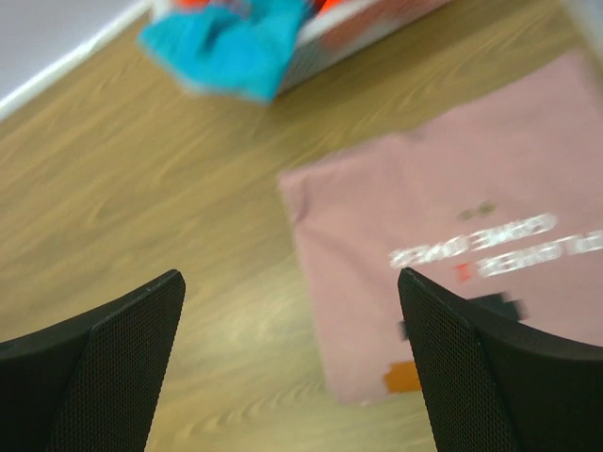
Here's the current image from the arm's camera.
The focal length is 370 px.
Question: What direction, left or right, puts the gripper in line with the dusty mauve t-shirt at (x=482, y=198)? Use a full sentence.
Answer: In the photo, the dusty mauve t-shirt at (x=482, y=198) is found to the right of the gripper.

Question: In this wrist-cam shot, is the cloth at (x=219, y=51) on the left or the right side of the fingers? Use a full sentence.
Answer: Relative to the gripper, the cloth at (x=219, y=51) is on the left.

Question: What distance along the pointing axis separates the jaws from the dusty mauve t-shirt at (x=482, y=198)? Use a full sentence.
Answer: The dusty mauve t-shirt at (x=482, y=198) lies ahead of the gripper tips, along the gripper axis, by 0.128 m.

